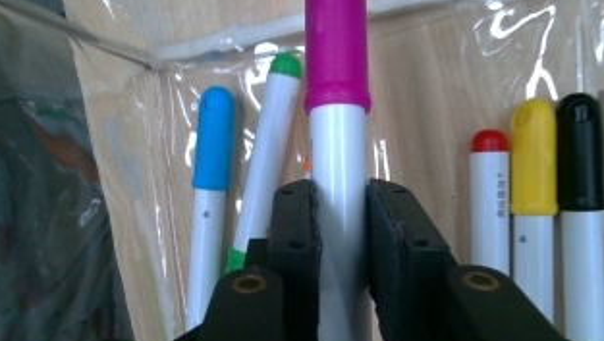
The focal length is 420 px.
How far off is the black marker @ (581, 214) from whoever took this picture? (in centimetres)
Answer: Roughly 16.3 cm from the viewpoint.
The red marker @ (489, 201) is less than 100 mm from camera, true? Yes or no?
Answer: No.
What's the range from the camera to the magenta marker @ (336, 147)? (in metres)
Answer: Approximately 0.121 m.
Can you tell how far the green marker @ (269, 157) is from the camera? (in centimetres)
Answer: That's 18.6 cm.
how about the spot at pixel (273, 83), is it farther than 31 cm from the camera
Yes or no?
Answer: No.
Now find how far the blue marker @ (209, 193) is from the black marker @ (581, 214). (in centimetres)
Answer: ~15.5 cm
